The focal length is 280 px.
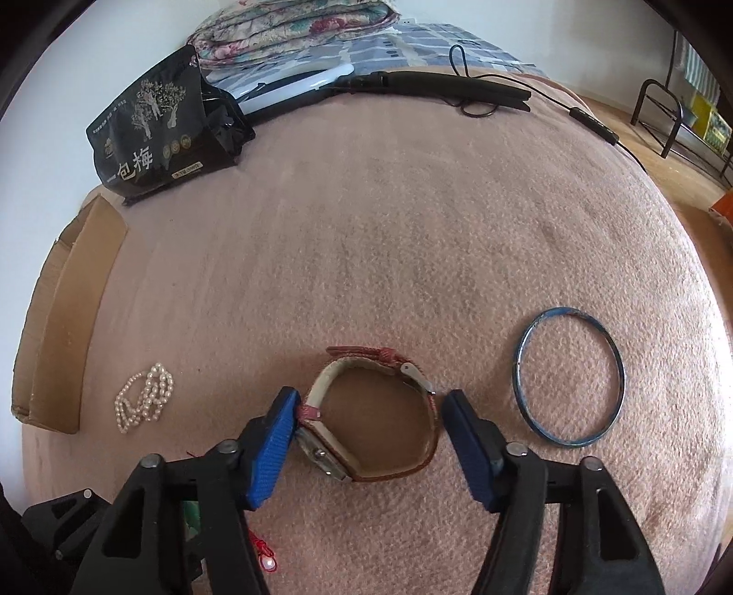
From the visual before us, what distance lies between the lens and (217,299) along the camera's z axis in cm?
16.0

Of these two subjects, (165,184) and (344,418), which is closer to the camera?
(344,418)

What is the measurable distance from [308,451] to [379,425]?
32 mm

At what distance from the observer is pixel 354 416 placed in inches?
4.68

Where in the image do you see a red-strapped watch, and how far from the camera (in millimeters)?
(320, 452), 103 millimeters

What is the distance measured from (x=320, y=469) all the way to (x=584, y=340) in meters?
0.144

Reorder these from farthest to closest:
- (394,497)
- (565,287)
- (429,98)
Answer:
(429,98)
(565,287)
(394,497)

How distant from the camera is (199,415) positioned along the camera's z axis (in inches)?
5.11

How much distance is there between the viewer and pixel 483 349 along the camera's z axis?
122 mm

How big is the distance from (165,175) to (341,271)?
273mm

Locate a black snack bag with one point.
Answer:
[151,133]

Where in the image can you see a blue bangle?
(522,366)

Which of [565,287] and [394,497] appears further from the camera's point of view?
[565,287]

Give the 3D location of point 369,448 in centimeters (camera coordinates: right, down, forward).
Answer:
(0.0, 5.6, 11.2)

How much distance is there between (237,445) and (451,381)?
9.0 centimetres

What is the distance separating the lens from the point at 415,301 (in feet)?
0.451

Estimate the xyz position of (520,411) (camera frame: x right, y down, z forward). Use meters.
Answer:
(0.068, 0.042, 0.107)

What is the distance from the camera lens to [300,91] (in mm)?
249

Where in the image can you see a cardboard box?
(60, 330)

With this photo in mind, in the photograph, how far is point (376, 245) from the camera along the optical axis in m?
0.155

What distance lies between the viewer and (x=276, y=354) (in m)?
0.137
